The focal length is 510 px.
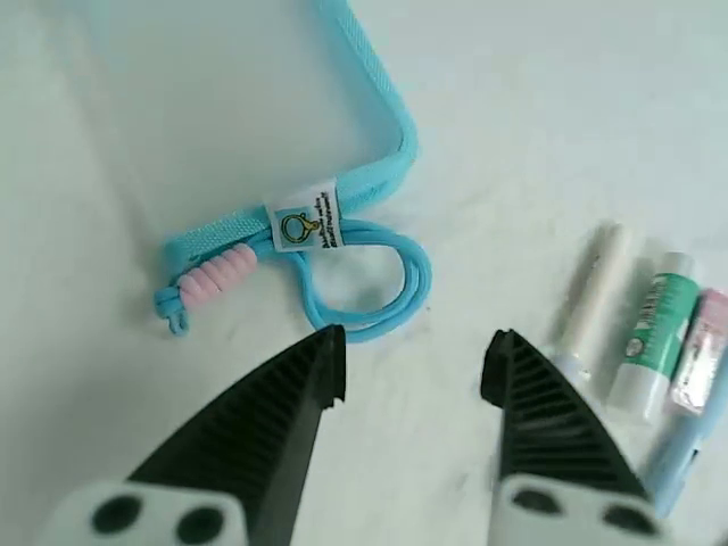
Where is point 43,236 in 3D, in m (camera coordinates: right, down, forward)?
(-0.143, -0.016, 0.223)

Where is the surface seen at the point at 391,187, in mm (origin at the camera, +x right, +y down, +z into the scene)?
(9, -42, 251)

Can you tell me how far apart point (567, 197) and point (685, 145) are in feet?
0.267

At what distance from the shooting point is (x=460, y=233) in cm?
25.2

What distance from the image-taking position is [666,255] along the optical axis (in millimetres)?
253

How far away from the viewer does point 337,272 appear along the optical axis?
0.784ft

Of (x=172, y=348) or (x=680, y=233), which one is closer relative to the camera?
(x=172, y=348)

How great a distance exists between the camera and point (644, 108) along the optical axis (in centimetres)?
28.8

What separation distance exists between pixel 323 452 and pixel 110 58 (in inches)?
8.36

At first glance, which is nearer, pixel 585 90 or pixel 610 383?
pixel 610 383

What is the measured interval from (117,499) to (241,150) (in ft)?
0.647

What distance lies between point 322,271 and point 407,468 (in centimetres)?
9.4

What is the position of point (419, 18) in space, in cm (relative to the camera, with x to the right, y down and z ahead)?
(2.5, -14.0, 28.4)

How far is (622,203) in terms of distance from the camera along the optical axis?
0.882ft

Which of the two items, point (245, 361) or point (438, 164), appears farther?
point (438, 164)

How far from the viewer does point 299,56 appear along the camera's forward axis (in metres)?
0.266

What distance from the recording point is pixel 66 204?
0.228 metres

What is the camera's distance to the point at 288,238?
8.31 inches

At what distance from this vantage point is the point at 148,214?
0.232m

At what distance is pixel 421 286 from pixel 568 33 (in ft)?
0.602

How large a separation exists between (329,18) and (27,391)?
0.227 m
